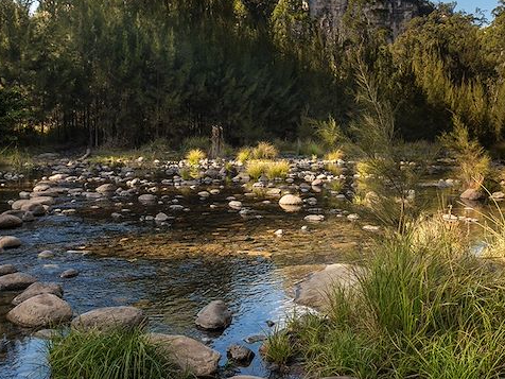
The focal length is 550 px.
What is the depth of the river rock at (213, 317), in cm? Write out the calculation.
Edges: (195, 318), (232, 317)
Actual span ≈ 33.2 cm
Span in the image = √((232 − 195)² + (318 − 317)²) = 37 px
Depth = focal length × actual span ÷ span in the image = 550 × 33.2 ÷ 37 = 493.5 cm
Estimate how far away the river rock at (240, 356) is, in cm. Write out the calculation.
Edges: (226, 354), (254, 354)
Actual span ≈ 21.6 cm
Span in the image = 254 − 226 = 28 px
Depth = focal length × actual span ÷ span in the image = 550 × 21.6 ÷ 28 = 424.3 cm
